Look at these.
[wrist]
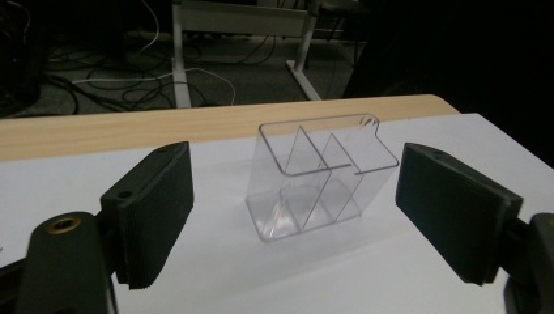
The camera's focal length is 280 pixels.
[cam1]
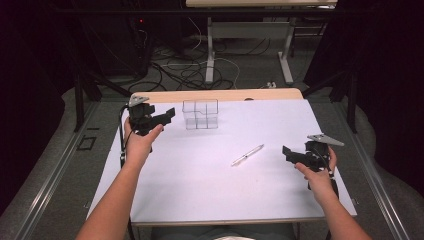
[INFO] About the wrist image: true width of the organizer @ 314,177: 5.7 in.
